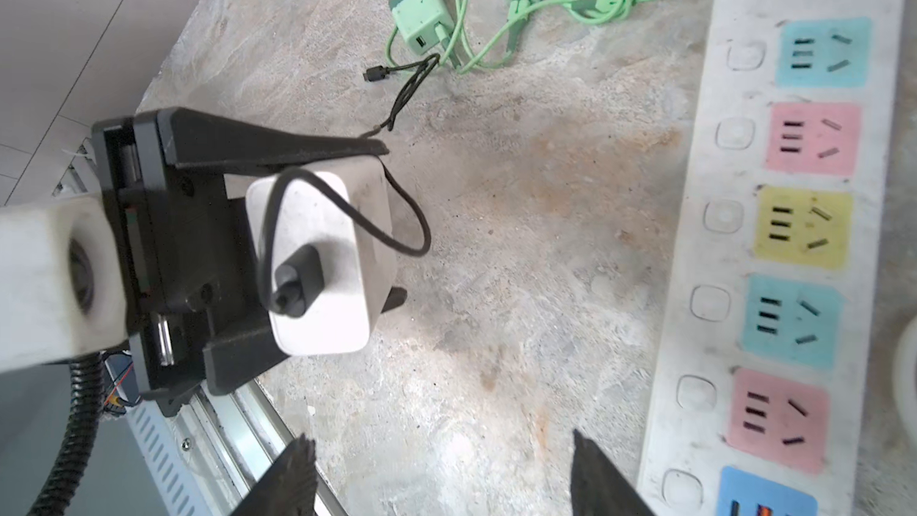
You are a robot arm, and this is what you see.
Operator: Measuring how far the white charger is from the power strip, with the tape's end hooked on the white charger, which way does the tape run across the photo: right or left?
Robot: right
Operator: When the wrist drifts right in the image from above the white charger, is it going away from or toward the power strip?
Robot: toward
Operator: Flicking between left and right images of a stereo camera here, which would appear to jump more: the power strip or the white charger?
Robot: the white charger
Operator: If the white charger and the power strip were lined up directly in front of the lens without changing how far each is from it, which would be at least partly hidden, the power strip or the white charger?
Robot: the power strip
